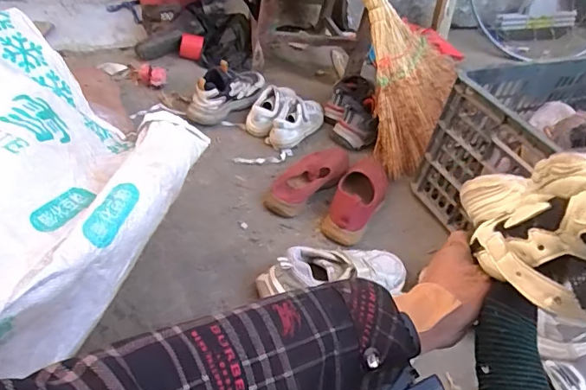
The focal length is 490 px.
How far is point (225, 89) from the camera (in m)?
1.107
